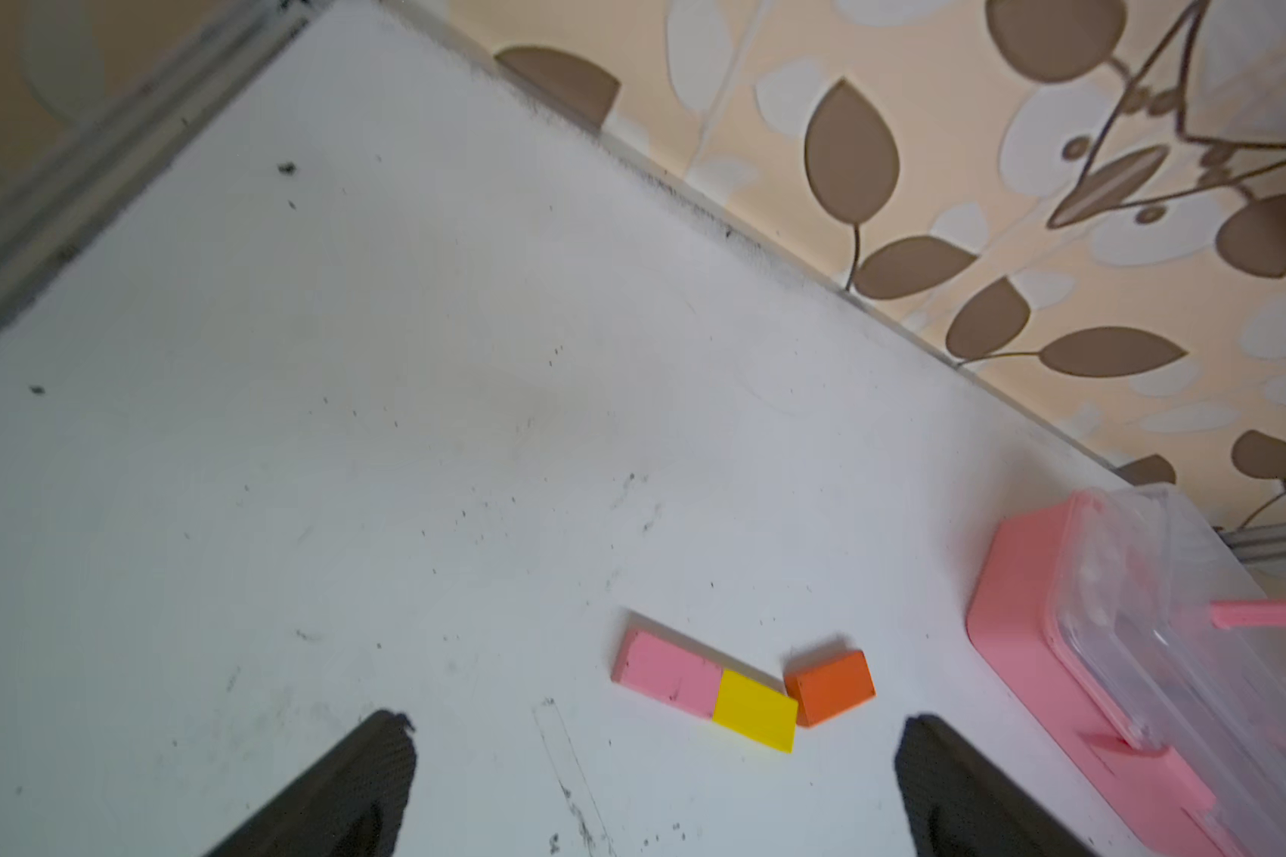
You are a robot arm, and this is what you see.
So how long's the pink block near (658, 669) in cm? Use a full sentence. At its longest, the pink block near (658, 669) measures roughly 6.3 centimetres.
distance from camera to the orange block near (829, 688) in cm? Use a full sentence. From where the picture was taken, the orange block near (829, 688) is about 32.5 centimetres away.
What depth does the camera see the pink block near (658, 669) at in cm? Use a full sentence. The distance from the camera to the pink block near (658, 669) comes out to 28.3 centimetres.
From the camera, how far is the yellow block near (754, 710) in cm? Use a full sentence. The distance from the camera to the yellow block near (754, 710) is 29.9 centimetres.
